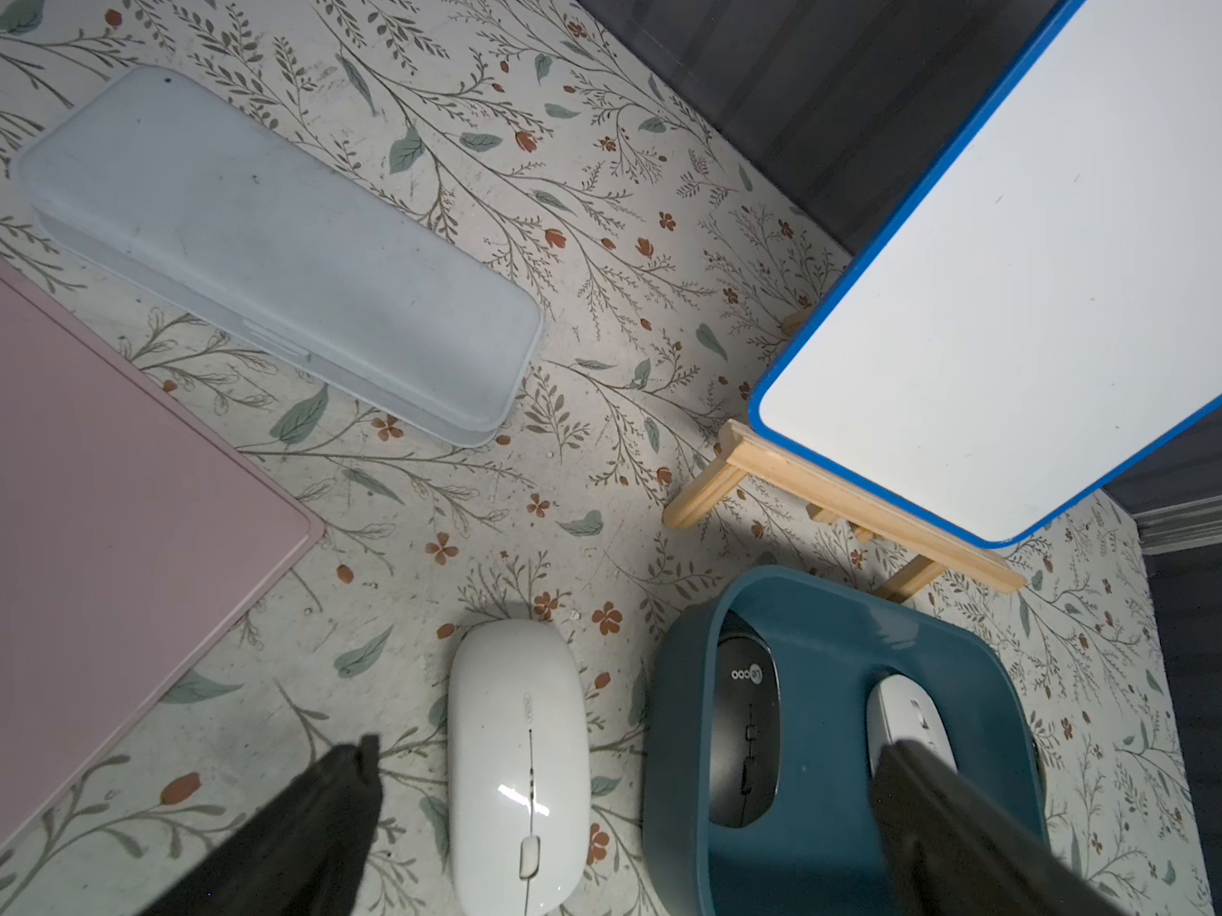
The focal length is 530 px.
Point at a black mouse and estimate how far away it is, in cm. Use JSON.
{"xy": [748, 710], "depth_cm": 27.0}
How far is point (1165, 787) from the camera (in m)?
0.504
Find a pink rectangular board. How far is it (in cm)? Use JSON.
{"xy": [79, 537], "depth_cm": 19.1}
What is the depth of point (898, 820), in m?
0.088
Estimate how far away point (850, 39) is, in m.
0.442
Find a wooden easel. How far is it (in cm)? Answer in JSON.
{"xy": [748, 455], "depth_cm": 25.4}
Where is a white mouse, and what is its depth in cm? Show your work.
Position in the image: (518, 722)
Edge pixels: (448, 775), (588, 773)
Size in the image = √((588 − 448)² + (775 − 773)²) = 140 px
Physical size ≈ 5.7 cm
Distance = focal length × physical size / size in the image = 530 × 5.7 / 140 = 21.6 cm
